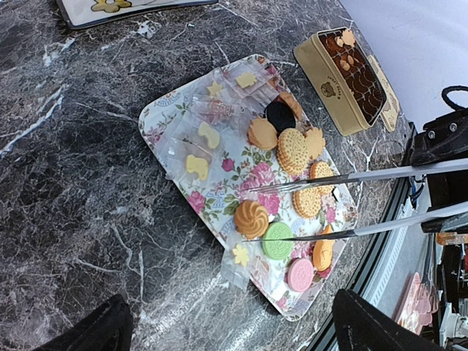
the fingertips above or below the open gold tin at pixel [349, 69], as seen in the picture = below
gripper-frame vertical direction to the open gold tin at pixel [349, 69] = up
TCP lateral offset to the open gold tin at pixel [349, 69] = 21.5 cm right
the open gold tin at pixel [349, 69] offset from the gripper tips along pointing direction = 36.9 cm
